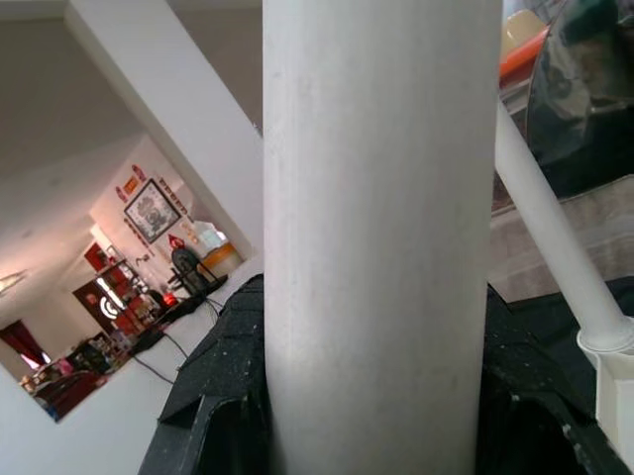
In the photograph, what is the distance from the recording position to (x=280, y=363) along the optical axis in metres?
0.06

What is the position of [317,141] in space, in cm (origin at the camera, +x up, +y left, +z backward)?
(1.3, 0.0, -5.5)

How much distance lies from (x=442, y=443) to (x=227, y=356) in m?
0.04

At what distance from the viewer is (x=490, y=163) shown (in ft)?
0.20

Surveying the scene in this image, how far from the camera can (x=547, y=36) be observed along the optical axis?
0.72m

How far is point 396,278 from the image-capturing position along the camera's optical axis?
5.5 cm

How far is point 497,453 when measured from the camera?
6.1 centimetres

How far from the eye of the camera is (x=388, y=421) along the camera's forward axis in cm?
5.7

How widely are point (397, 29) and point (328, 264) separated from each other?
3.3 cm

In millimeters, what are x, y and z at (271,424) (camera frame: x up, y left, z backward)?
(-30, 7, -63)

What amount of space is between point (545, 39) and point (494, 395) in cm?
85.0

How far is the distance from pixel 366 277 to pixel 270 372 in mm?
22

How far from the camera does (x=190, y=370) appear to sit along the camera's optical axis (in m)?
0.07

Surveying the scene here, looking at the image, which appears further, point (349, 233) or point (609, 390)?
point (609, 390)

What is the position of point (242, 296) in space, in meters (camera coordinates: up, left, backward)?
(-0.012, 0.015, -0.081)

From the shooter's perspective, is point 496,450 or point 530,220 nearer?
point 496,450

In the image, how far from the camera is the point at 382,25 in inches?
2.07

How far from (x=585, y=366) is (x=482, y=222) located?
487 mm

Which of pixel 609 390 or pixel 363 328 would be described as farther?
pixel 609 390

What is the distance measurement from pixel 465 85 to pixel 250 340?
0.05m

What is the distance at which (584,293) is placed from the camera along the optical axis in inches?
17.12
